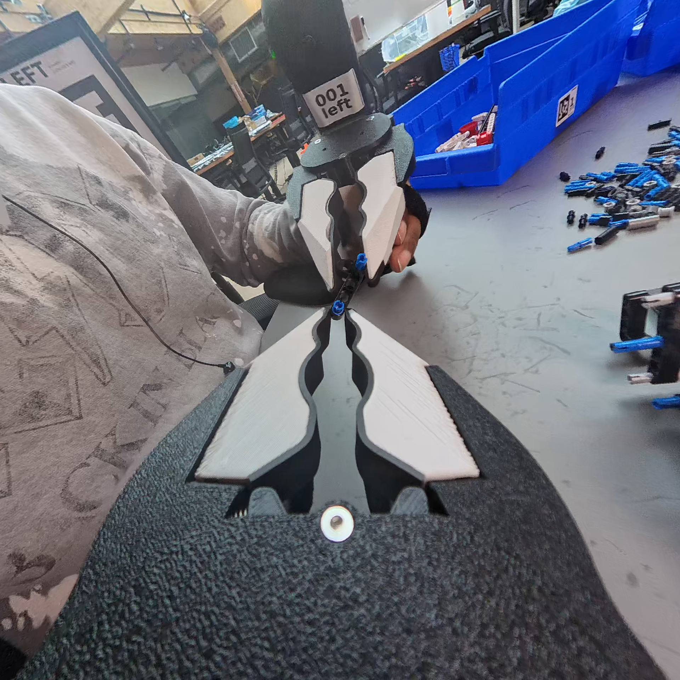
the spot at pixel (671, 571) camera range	0.105 metres
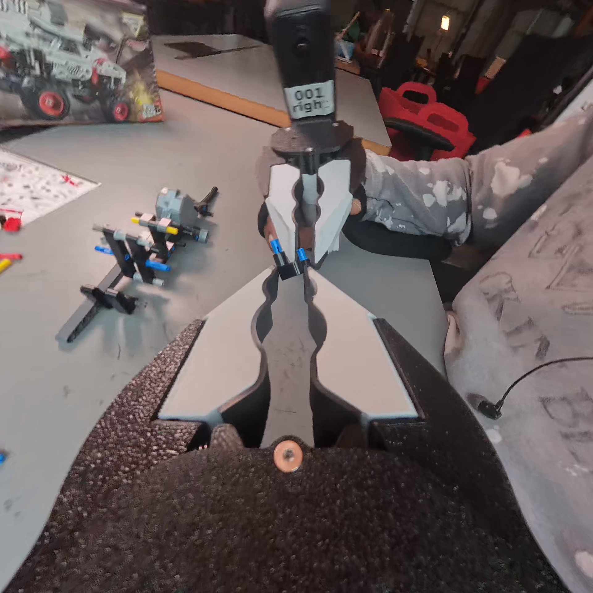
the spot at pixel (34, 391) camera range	0.157 metres
